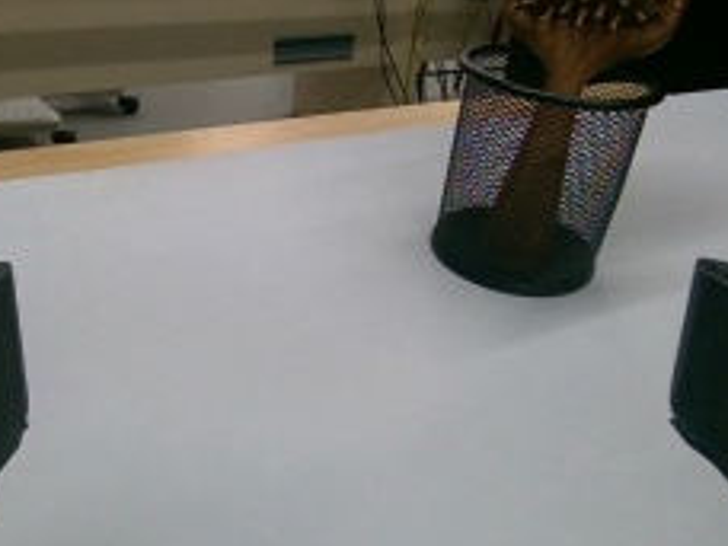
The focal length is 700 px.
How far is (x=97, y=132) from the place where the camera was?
1935mm

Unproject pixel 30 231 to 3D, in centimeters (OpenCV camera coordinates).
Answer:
(-17.2, -2.1, 33.8)

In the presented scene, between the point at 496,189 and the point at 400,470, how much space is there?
142mm

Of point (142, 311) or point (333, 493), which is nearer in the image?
point (333, 493)

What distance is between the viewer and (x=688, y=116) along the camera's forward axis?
609 millimetres

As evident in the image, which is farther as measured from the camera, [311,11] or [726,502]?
[311,11]

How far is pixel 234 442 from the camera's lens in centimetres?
23.9

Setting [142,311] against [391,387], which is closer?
[391,387]

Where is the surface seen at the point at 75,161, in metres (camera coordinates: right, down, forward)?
(-0.201, -0.078, 0.459)

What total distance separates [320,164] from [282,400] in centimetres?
22.3

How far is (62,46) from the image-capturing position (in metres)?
1.311

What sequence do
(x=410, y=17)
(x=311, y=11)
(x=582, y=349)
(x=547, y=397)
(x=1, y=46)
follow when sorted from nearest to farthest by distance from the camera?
(x=547, y=397), (x=582, y=349), (x=1, y=46), (x=311, y=11), (x=410, y=17)

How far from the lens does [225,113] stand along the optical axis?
220.7 cm

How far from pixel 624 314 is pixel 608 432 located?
86 millimetres

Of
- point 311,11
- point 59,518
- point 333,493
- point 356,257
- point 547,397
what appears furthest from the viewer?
point 311,11

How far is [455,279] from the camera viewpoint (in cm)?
34.8

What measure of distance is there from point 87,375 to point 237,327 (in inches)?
2.59

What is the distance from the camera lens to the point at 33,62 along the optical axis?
129.6cm

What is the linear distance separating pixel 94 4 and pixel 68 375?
1265 mm

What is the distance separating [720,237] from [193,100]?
2.070 meters

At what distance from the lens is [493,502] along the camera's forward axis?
234mm

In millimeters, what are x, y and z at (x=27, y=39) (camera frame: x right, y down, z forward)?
(-659, -457, 1266)

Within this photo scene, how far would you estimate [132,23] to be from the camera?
1.363m
